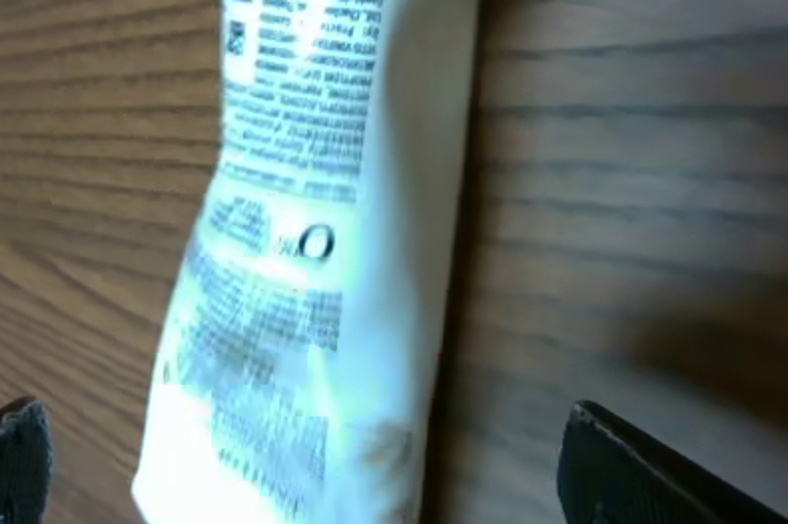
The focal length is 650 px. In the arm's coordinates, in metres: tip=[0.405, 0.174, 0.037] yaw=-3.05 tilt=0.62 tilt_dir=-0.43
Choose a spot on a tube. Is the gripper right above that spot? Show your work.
Tube: pixel (322, 359)
Where the gripper would land: (361, 388)
Gap right in the picture ≈ -0.007 m
Gap up in the picture ≈ 0.005 m
Picture right, in the arm's axes = (cos(yaw), sin(yaw)) = (cos(-3.05), sin(-3.05)) = (-0.996, -0.091)
Picture up, in the arm's axes = (-sin(yaw), cos(yaw)) = (0.091, -0.996)
Move = gap right × picture right + gap up × picture up = -0.007 × (-0.996, -0.091) + 0.005 × (0.091, -0.996) = (0.007, -0.004) m
New position = tip + move = (0.405, 0.174) + (0.007, -0.004) = (0.412, 0.170) m
Distance to move = √(0.007² + (-0.004)²) = 0.008 m
Lined up (within 0.02 m)? 0.008 < 0.02, so yes
